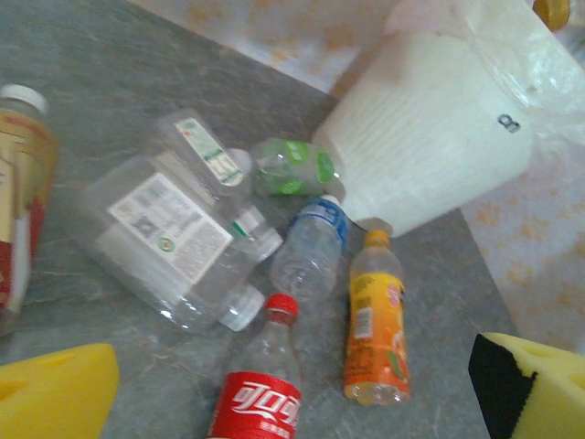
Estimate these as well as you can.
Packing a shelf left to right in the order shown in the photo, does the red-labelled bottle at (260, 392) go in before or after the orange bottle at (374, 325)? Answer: Before.
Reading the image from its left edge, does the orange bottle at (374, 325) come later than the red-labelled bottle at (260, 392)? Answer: Yes.
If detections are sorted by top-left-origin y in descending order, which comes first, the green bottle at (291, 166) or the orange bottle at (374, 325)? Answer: The orange bottle.
